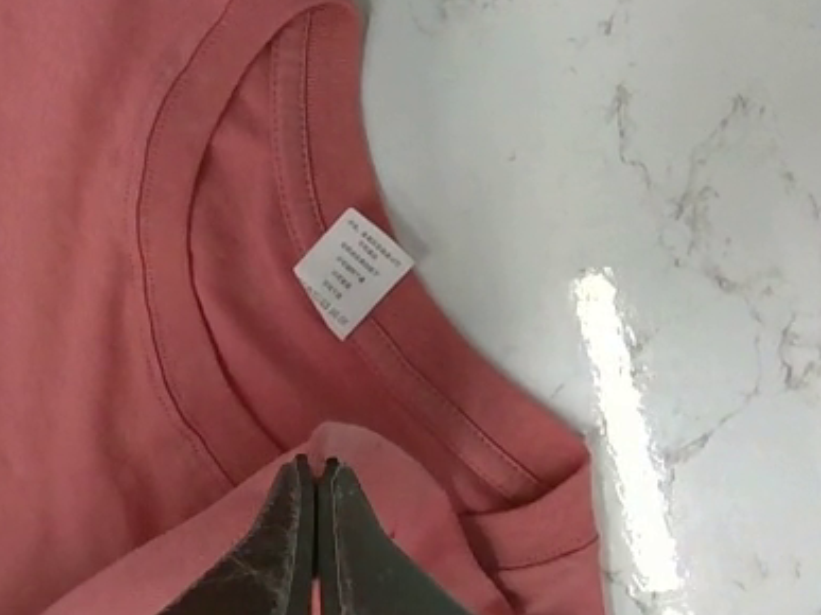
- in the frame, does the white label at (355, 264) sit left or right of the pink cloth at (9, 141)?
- Right
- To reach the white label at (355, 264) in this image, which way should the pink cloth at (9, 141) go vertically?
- Down
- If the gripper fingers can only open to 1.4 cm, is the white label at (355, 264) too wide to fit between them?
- Yes
